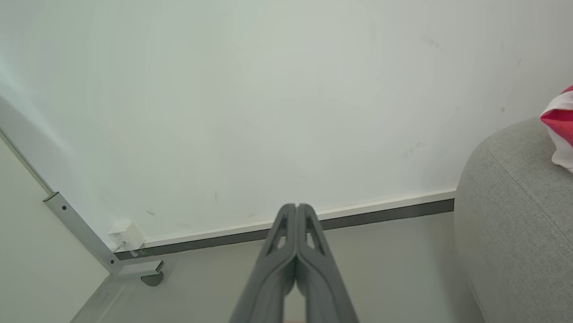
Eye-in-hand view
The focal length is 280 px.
As for the spot at pixel 445,305 and the spot at pixel 258,49, the farther away is the spot at pixel 258,49.
The spot at pixel 293,110 lies at roughly 67.4 cm from the camera.
From the spot at pixel 372,124 to the spot at pixel 258,49 it is 29.9 cm.
The spot at pixel 445,305 and the spot at pixel 485,62 are 48.6 cm apart.
Between the spot at pixel 485,62 and the spot at pixel 317,147, the object deeper in the scene is the spot at pixel 317,147.
The depth of the spot at pixel 333,164 is 72.0 cm.
From the look of it, the spot at pixel 372,124 is 65.0 cm from the camera.
The direct distance between the spot at pixel 317,147 and the spot at pixel 293,110 works out to 11.0 cm.
